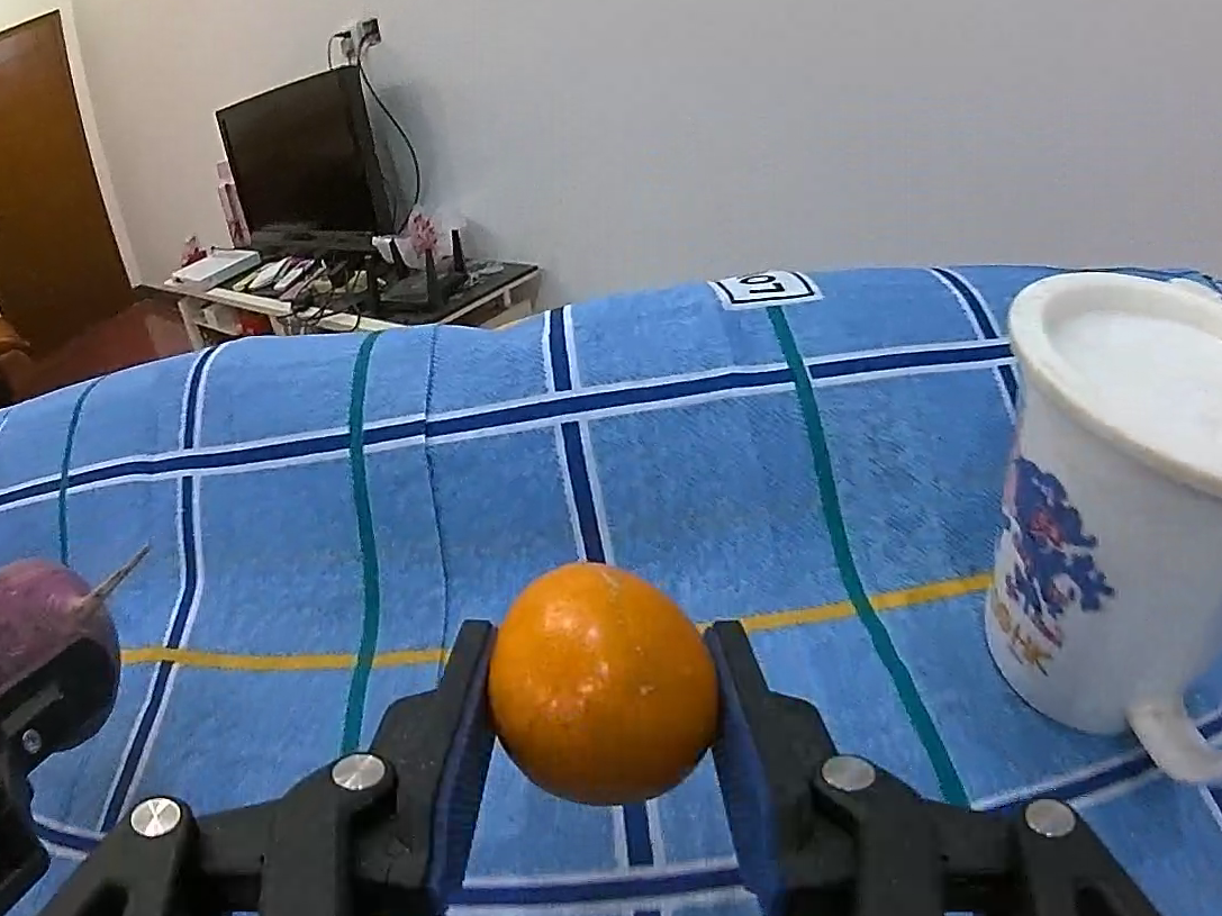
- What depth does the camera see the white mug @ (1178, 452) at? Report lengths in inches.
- 3.6 inches
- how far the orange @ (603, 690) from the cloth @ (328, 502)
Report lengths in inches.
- 6.7 inches
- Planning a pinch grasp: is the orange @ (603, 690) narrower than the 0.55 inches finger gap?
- nope
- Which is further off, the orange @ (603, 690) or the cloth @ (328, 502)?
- the cloth
